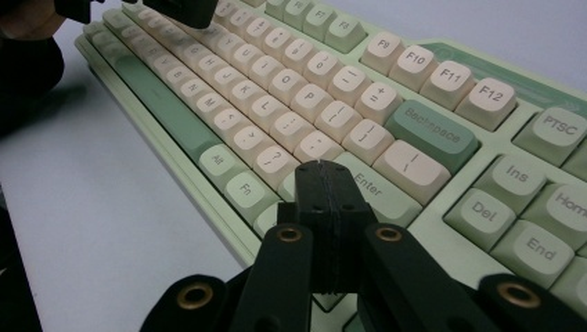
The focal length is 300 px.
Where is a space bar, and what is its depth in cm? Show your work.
Location: (182, 123)
Endpoints: (153, 114), (174, 96)
Span in the image = √((174 − 153)² + (114 − 96)²) = 28 px
Real span ≈ 1.6 cm
Depth = focal length × real span ÷ span in the image = 300 × 1.6 ÷ 28 = 17.1 cm
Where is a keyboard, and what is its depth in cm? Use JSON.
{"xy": [290, 86], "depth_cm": 16.1}
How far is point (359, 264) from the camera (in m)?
0.073
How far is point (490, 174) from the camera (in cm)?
11.4
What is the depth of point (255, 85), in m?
0.170
